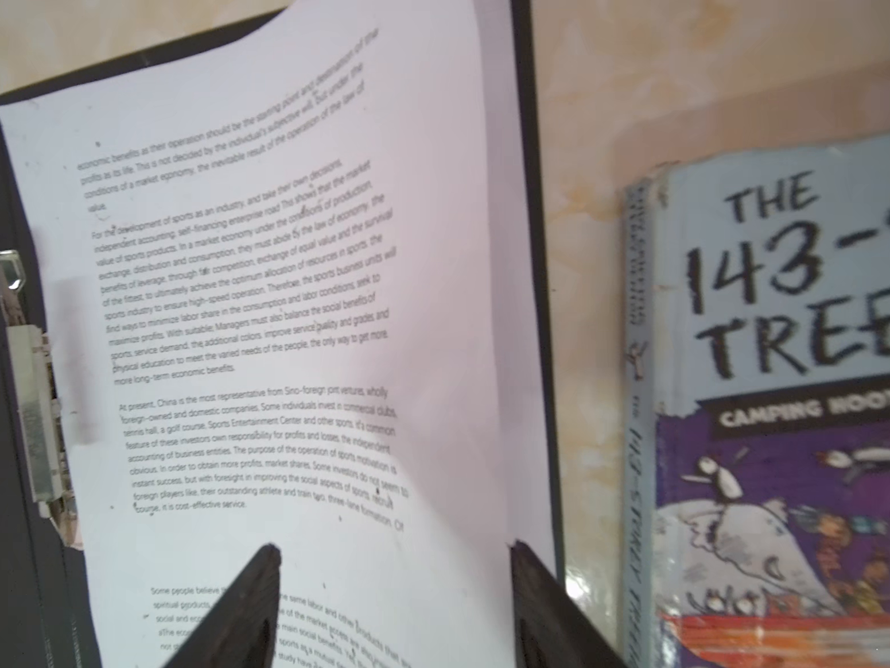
Operator: Which way should the wrist camera pan, right or left, to push the metal clip out of the image soonest?
Robot: Right
Operator: Sliding the camera sideways to get the metal clip out of the shot quickest, which way should it move, left or right?
Robot: Right
Operator: A list sorted from nearest to farthest from the camera puts the metal clip before the book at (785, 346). Is that order wrong or correct?
Robot: Wrong
Operator: Between the book and the image centre, which has the smaller pixel x-coordinate, the centre or the object?
Robot: The centre
Operator: Would pulling the book to the left bring it closer to the centre of the photo?
Robot: Yes
